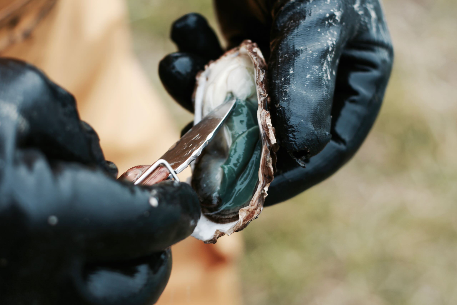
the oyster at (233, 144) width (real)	4.3 centimeters
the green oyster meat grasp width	3.0 centimeters
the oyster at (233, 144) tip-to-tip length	9.9 centimeters
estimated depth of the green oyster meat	23.7 centimeters
